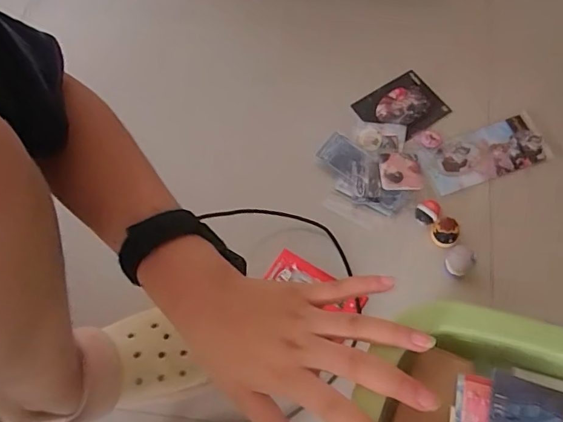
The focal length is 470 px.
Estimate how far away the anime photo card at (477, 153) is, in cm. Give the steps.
Edges: (426, 176), (540, 134)
True size ≈ 17.3 cm
Size in pixels = √((540 − 426)² + (176 − 134)²) = 121 px
Distance = focal length × true size ÷ size in pixels = 470 × 17.3 ÷ 121 = 67.2 cm
